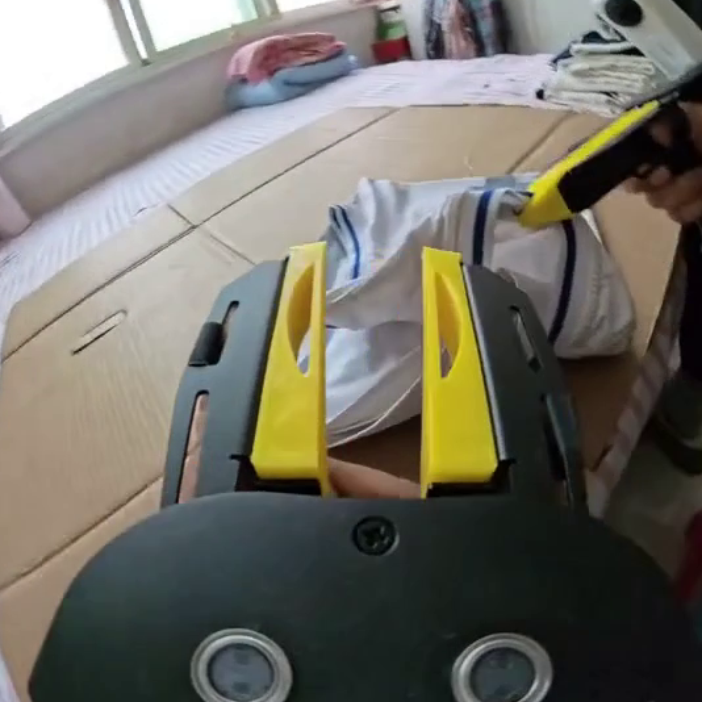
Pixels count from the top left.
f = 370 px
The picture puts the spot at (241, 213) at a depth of 0.96 meters.
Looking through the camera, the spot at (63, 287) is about 1.01 meters away.
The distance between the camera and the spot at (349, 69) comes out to 2.39 meters.
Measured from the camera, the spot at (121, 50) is 2.12 meters away.
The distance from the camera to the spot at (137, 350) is 0.66 meters.
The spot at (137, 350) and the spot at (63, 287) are 0.67 meters apart.
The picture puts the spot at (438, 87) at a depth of 1.51 meters.
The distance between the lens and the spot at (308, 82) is 2.24 meters.
